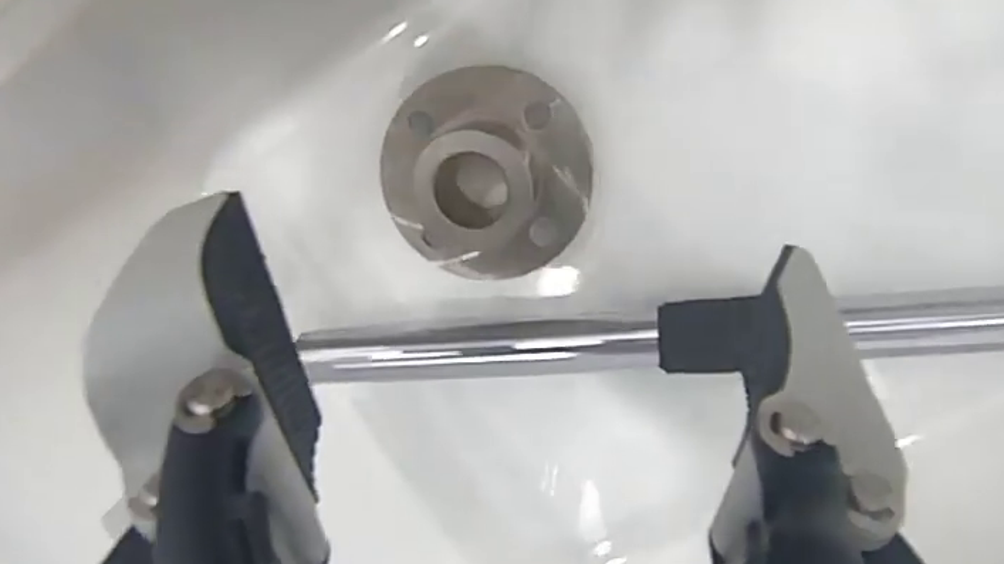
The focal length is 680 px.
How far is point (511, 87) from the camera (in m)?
0.165
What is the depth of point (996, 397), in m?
0.180
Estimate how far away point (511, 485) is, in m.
0.218
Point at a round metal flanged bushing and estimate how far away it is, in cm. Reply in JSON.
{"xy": [482, 159], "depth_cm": 16.6}
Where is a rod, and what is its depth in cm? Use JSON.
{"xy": [974, 320], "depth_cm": 16.8}
